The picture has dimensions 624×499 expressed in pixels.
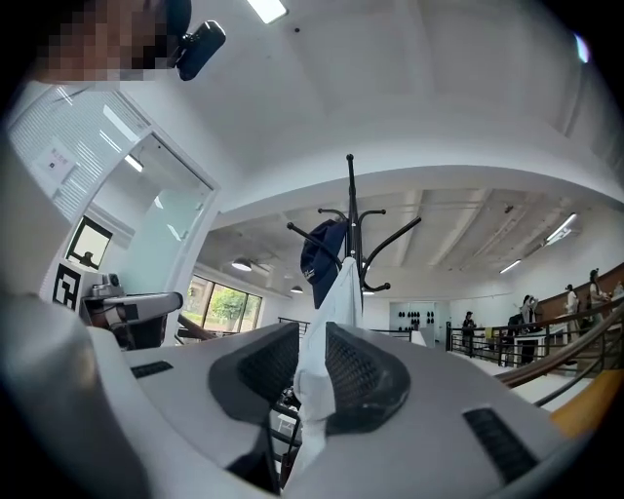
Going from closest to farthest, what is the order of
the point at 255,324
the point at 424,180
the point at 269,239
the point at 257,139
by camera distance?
the point at 424,180
the point at 257,139
the point at 269,239
the point at 255,324

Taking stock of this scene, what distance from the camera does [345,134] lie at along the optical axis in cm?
131.6

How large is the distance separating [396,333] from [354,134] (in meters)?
6.265

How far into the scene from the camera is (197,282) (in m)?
3.935

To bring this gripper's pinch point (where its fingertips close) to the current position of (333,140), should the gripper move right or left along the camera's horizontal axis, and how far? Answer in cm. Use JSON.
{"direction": "right", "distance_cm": 22.8}

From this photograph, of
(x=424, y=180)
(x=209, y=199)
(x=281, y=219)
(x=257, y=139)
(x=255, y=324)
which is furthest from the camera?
(x=255, y=324)

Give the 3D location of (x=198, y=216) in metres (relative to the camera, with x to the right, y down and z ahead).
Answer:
(-1.136, -0.339, 1.232)

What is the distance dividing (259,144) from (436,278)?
6.602 m

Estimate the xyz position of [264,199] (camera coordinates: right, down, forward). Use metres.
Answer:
(-0.416, -0.448, 1.204)

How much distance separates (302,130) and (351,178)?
1981 millimetres

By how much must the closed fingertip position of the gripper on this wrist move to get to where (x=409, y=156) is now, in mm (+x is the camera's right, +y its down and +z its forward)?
(681, -716, 713)

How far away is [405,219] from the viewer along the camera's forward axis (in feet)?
10.526

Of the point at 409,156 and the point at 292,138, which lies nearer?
the point at 409,156

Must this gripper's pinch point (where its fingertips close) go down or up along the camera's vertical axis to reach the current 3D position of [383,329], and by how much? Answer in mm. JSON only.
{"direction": "down", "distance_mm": 2859}

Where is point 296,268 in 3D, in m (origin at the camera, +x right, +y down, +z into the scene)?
(-0.561, 0.624, 5.167)

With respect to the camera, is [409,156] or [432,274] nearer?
[409,156]

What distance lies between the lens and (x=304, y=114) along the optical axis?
158.2 centimetres

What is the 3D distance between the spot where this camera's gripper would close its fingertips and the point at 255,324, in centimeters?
686.9

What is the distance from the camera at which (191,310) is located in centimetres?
361.8

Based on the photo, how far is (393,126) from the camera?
1111 mm

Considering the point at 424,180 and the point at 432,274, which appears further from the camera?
the point at 432,274

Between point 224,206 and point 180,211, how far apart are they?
0.471 metres

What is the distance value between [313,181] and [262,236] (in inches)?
133.72

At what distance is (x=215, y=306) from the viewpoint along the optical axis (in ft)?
14.418

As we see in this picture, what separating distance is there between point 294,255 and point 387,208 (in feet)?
10.335

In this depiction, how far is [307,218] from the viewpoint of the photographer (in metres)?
3.424

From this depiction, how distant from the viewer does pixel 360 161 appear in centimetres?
97.8
